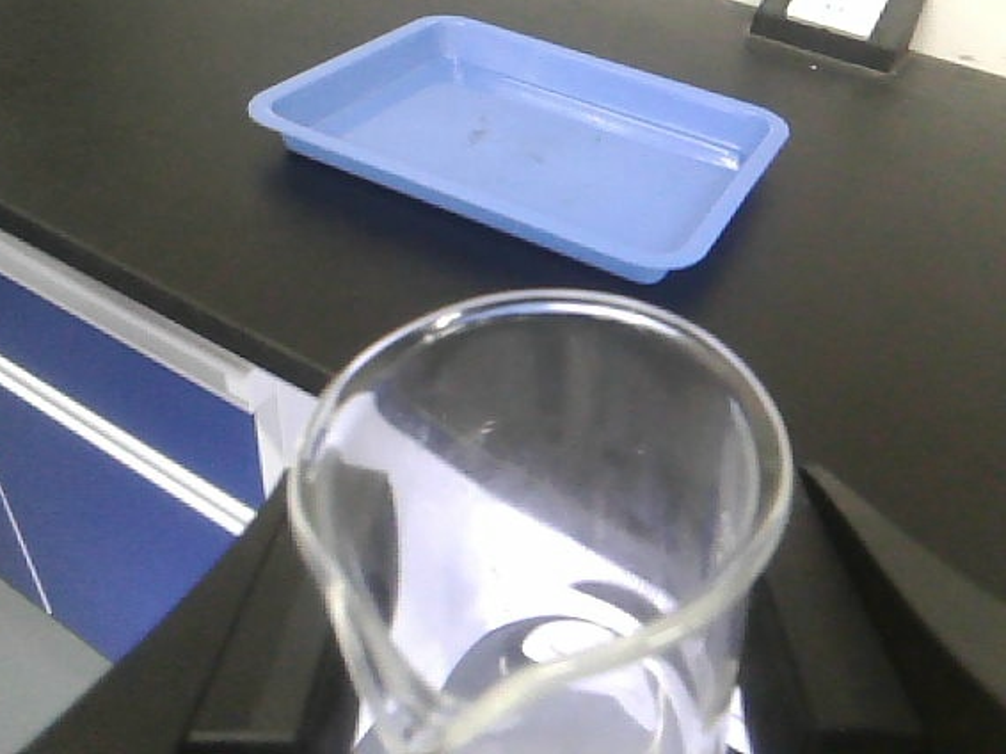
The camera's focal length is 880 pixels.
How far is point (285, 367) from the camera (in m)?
0.458
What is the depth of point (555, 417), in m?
0.127
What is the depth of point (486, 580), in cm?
11.0
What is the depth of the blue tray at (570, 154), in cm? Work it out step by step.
Actual span: about 32.6 cm
Edge pixels: (304, 73), (737, 206)
Span in the image = sqrt((737 - 304)^2 + (206 - 73)^2) = 453 px
Depth = focal length * actual span / span in the image = 880 * 32.6 / 453 = 63.3 cm
